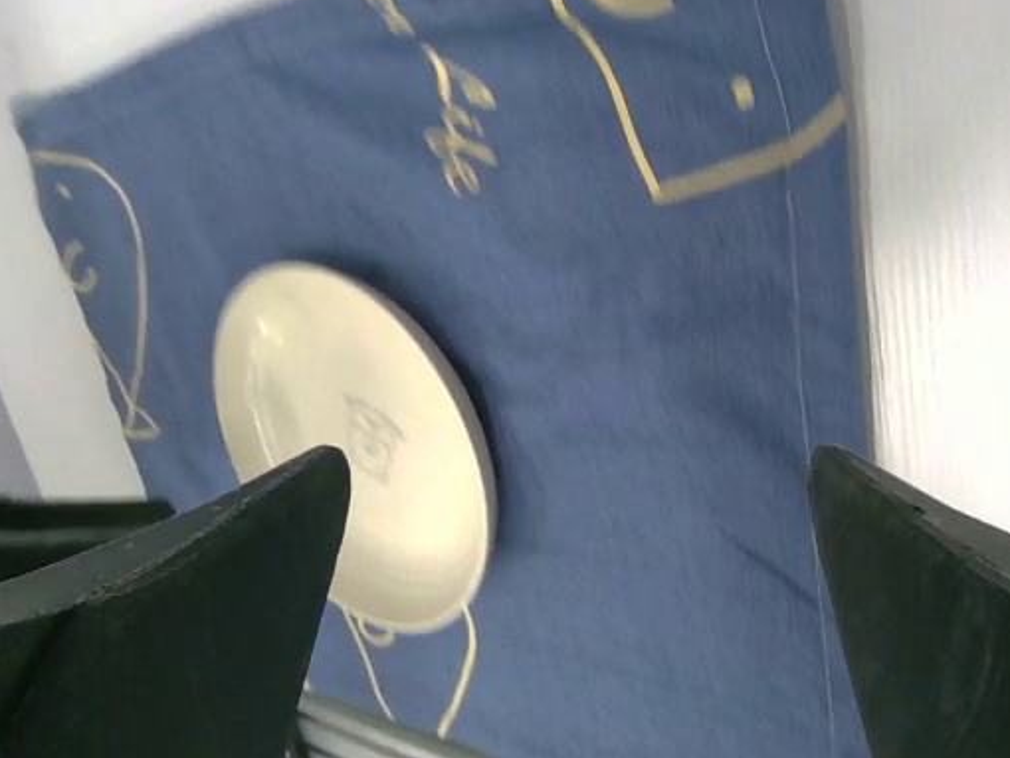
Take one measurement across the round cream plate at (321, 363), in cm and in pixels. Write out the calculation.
Physical size ≈ 19.7 cm
Opposite edges: (242, 285), (474, 593)
Apparent size = sqrt((474 - 242)^2 + (593 - 285)^2) = 386 px
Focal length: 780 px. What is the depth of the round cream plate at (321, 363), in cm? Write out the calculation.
Depth = focal length * physical size / apparent size = 780 * 19.7 / 386 = 39.8 cm
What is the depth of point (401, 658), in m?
0.467
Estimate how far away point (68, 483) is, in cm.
67.9
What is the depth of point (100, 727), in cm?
7.3
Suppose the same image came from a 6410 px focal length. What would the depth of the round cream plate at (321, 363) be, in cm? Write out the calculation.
Depth = focal length * physical size / apparent size = 6410 * 19.7 / 386 = 327.1 cm
